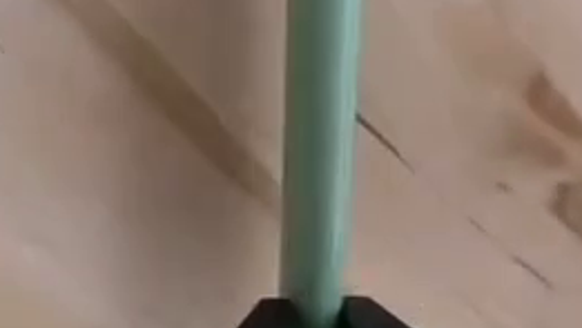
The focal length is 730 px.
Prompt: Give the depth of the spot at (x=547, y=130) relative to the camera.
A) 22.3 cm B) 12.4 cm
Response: B)

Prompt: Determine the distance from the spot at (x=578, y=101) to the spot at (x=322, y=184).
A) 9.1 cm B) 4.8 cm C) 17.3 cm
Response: B)

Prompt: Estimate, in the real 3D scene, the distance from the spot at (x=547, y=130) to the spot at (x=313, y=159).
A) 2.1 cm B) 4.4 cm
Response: B)

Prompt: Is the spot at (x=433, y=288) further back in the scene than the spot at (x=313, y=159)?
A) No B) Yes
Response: B)

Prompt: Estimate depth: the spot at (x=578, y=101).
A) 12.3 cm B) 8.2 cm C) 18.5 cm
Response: A)

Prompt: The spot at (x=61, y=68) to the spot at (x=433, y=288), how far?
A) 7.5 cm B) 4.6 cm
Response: A)

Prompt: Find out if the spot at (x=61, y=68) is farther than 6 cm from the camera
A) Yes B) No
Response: A)

